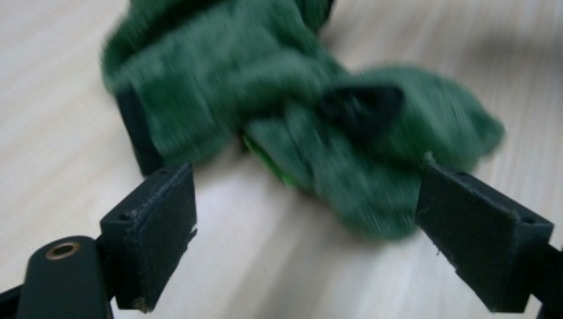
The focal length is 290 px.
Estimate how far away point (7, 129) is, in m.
0.177
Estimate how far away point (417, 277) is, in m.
0.147
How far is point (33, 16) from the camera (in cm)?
23.0
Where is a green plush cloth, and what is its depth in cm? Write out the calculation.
Location: (219, 68)
Endpoints: (105, 50), (481, 155)
Size in pixels = √((481 − 105)² + (155 − 50)²) = 390 px
Physical size ≈ 21.9 cm
Depth = focal length × physical size ÷ size in pixels = 290 × 21.9 ÷ 390 = 16.3 cm
